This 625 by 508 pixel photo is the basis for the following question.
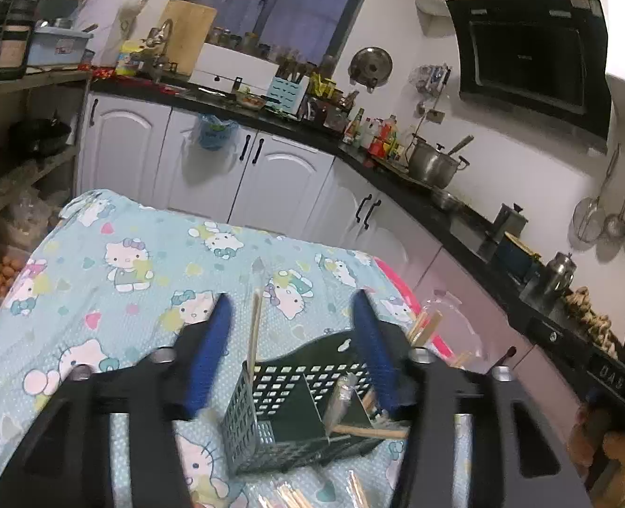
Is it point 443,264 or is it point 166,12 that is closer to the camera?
point 443,264

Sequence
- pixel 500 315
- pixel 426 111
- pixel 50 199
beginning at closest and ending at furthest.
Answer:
pixel 500 315 < pixel 50 199 < pixel 426 111

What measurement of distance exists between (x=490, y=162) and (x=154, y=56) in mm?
1835

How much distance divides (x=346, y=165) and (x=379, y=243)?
1.559 feet

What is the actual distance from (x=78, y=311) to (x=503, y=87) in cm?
162.0

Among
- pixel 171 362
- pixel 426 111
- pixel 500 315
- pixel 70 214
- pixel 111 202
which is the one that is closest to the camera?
pixel 171 362

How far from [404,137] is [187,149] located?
131.3 cm

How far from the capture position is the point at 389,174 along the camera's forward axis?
1.114 meters

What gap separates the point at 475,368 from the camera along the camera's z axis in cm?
58.0

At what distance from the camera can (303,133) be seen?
1.297 metres

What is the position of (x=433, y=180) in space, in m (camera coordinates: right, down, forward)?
(0.530, -0.309, 1.152)

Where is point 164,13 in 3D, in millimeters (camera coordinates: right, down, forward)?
(-823, -1375, 1063)

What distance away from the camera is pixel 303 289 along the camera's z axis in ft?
1.764

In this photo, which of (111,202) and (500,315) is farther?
(500,315)

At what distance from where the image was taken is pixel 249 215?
1446 mm

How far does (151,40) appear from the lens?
3.118ft

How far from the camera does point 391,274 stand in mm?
764

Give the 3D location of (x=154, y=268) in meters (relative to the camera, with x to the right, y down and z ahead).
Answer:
(-0.251, 0.027, 0.415)

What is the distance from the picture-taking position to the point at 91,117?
0.900 meters

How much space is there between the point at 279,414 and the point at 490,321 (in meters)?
0.544

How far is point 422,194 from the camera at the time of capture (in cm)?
102.2

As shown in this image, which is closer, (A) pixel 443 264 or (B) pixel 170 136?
(A) pixel 443 264

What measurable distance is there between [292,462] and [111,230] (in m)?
0.461
